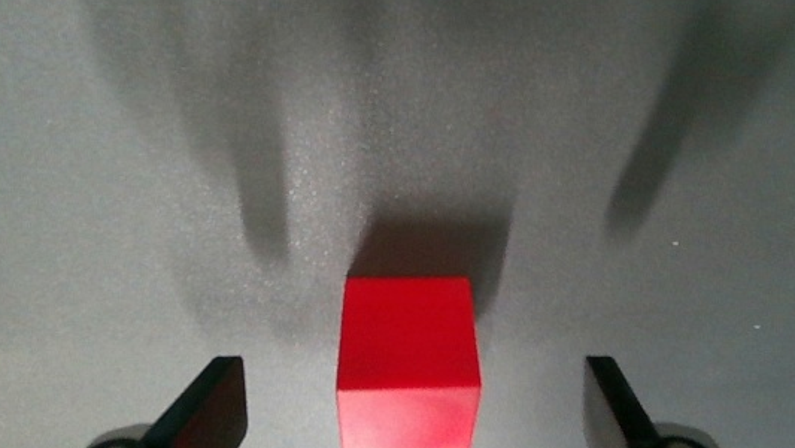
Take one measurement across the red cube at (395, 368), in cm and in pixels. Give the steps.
Actual size: about 3.5 cm
Edges: (337, 368), (479, 368)
Size in pixels = 479 - 337 = 142 px
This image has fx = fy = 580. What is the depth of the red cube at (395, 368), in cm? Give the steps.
Distance = focal length * actual size / size in pixels = 580 * 3.5 / 142 = 14.3 cm
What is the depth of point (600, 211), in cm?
15.5
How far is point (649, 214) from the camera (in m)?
0.16
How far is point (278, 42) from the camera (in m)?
0.12
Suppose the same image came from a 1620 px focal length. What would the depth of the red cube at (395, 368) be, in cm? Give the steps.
Distance = focal length * actual size / size in pixels = 1620 * 3.5 / 142 = 39.9 cm
